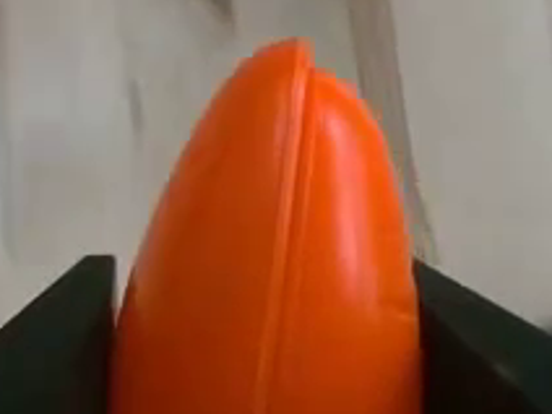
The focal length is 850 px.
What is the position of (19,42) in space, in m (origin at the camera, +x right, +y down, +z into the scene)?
(-0.072, -0.046, 0.230)

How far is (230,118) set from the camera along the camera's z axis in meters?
0.086

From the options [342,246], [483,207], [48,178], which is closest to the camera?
[342,246]

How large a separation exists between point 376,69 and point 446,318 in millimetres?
164

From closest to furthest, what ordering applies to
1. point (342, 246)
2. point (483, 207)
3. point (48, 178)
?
point (342, 246) → point (48, 178) → point (483, 207)

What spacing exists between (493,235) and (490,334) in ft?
0.581

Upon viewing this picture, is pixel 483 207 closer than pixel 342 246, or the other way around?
pixel 342 246

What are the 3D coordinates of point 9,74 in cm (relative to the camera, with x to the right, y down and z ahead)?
(-7.5, -3.7, 23.1)

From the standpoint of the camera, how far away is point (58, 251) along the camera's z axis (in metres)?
0.240

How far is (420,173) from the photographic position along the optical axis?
253 mm

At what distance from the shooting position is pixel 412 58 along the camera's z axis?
24.7cm

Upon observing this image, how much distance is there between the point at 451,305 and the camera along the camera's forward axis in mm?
95

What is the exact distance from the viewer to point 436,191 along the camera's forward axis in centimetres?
25.4

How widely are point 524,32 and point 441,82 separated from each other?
0.028 m

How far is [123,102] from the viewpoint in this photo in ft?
0.775

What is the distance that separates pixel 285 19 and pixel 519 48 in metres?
0.069

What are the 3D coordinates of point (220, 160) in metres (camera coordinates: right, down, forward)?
(-0.006, -0.005, 0.085)

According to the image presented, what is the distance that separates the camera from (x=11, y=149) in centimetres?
23.4

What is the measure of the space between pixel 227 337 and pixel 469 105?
0.186 metres

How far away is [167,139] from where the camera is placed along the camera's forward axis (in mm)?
239
